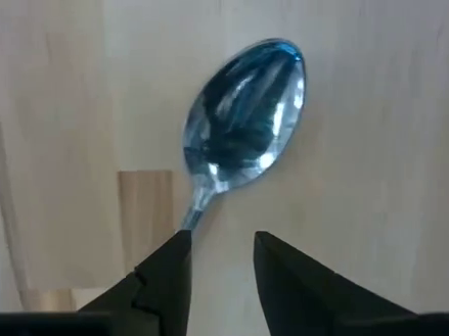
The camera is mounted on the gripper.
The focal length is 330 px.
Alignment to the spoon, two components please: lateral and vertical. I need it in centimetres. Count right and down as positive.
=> (0.9, -4.2)
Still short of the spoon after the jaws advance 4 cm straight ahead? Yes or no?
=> No
